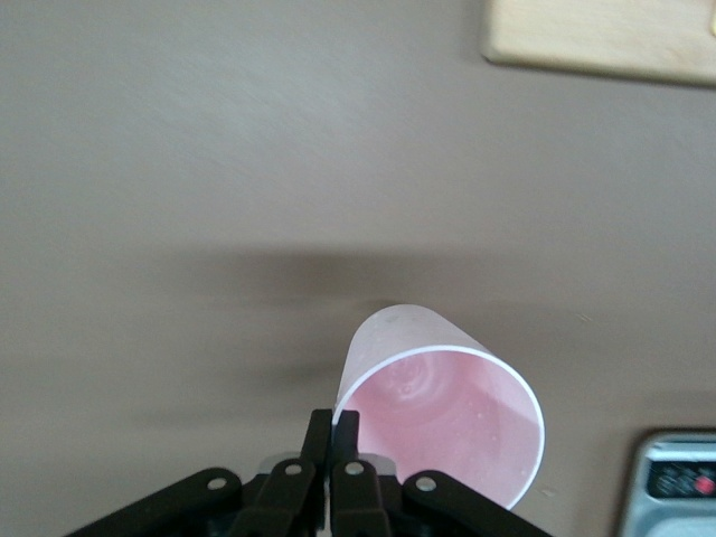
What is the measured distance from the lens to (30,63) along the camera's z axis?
0.725 feet

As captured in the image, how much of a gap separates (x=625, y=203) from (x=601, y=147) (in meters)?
0.041

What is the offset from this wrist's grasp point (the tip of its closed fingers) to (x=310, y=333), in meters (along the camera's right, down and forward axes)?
(-0.021, -0.025, 0.105)

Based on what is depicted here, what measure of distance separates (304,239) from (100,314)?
4.99 inches

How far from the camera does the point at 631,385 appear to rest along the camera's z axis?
1.010 feet

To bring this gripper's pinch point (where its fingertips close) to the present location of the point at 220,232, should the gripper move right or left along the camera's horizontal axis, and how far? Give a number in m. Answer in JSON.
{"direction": "left", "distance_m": 0.071}

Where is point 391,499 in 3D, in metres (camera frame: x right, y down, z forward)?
(0.008, 0.058, 0.111)

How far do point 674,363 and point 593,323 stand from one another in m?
0.075

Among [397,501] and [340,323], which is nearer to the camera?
[397,501]

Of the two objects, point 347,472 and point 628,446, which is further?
point 628,446

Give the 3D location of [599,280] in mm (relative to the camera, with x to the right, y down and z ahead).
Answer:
(158, 5, 287)

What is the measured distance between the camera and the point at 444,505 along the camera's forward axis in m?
0.101

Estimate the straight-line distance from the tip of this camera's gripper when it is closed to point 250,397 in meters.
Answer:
0.125

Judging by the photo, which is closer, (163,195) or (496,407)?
(496,407)

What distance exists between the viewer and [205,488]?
10.6 centimetres

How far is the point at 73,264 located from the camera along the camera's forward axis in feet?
0.798

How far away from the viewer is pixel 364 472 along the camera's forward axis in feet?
0.382

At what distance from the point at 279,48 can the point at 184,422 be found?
0.749 ft

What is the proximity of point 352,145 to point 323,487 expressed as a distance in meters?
0.183

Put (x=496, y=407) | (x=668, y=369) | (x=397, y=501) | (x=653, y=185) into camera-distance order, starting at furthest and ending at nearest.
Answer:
(x=668, y=369)
(x=653, y=185)
(x=496, y=407)
(x=397, y=501)

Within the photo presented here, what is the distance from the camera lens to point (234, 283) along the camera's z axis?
0.257 m

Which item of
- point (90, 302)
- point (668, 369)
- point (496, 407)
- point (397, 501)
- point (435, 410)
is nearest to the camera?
point (397, 501)

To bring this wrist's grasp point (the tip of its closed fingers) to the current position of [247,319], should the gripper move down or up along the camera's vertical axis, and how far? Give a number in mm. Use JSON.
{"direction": "up", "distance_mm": 34}

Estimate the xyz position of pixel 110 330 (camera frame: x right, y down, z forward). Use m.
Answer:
(-0.148, 0.034, 0.253)

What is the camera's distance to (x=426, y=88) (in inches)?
9.75

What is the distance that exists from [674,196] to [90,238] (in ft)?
1.183

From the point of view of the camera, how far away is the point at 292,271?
10.23 inches
